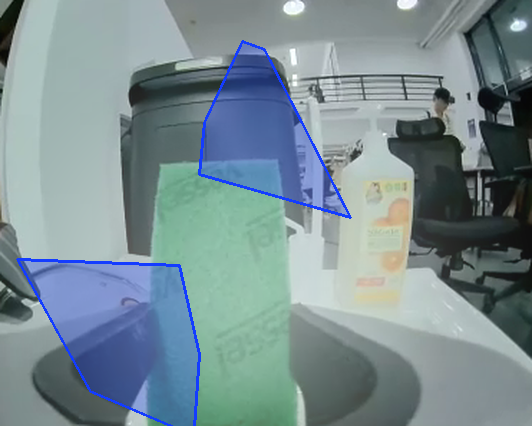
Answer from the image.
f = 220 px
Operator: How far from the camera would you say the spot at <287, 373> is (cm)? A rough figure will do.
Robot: 9 centimetres
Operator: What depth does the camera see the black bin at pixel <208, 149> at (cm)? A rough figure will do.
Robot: 55 centimetres
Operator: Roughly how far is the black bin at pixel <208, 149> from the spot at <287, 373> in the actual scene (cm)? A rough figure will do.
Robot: 55 centimetres
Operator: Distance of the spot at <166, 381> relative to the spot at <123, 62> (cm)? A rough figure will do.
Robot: 75 centimetres
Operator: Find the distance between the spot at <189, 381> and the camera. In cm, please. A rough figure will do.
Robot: 8 centimetres
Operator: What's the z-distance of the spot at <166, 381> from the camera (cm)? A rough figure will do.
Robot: 8 centimetres
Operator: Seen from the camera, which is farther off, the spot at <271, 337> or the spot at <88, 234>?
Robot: the spot at <88, 234>
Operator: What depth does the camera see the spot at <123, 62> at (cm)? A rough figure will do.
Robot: 47 centimetres
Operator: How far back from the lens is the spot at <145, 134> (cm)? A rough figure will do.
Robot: 54 centimetres
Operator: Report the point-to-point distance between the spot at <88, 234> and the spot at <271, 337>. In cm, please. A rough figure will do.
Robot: 51 centimetres
